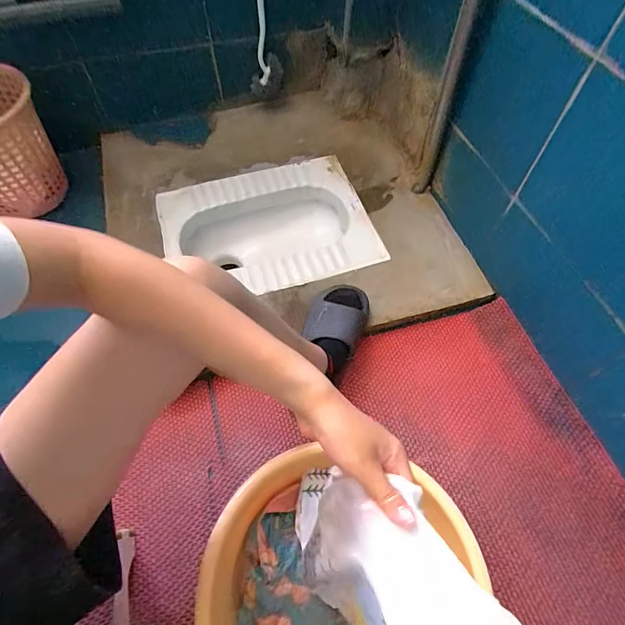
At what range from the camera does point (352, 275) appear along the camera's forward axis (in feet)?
2.852

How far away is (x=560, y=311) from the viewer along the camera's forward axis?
0.759m

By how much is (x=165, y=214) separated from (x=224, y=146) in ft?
0.947

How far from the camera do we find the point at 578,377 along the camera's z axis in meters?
0.711

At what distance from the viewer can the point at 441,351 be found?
2.690ft

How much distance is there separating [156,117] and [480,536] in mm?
1241

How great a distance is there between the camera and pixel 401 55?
1.011m

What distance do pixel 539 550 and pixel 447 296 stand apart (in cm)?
47.8

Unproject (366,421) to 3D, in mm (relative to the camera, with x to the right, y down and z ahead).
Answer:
(43, 87, 311)

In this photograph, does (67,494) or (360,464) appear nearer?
(360,464)

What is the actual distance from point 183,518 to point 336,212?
79.2cm

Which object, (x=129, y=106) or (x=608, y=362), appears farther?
(x=129, y=106)

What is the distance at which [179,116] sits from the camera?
111.1 cm

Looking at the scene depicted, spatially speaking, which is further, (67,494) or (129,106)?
(129,106)

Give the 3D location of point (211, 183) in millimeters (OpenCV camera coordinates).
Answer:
(-267, -342, 1034)

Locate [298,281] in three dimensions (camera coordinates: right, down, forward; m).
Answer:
(-0.030, -0.068, 0.870)

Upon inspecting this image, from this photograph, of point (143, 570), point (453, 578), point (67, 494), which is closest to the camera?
point (453, 578)

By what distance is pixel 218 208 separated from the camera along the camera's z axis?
100.3 centimetres

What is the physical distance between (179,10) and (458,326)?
2.839 ft

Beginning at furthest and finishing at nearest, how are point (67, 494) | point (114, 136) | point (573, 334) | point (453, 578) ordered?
point (114, 136), point (573, 334), point (67, 494), point (453, 578)

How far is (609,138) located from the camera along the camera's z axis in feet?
1.952

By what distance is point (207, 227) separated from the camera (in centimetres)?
104.6

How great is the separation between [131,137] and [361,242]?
0.678 m
